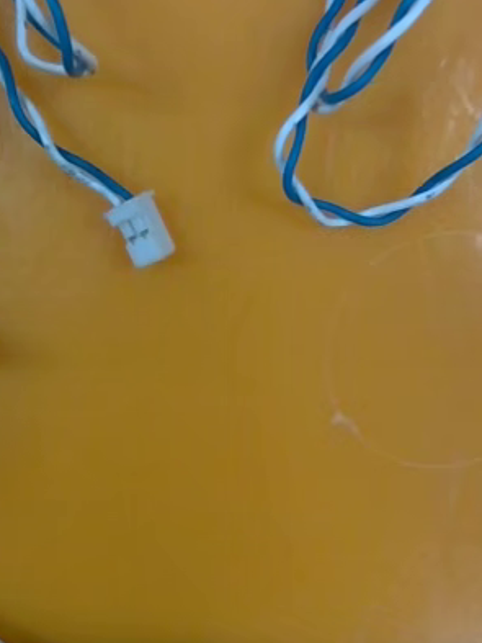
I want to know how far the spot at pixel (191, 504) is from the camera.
3.6 in.
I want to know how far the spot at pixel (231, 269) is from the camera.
3.4 in.
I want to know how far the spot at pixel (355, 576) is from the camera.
3.7 in.
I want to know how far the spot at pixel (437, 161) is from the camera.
3.4 in.
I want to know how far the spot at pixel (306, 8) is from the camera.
3.3 in.
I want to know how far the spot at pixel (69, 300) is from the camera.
3.4 in.
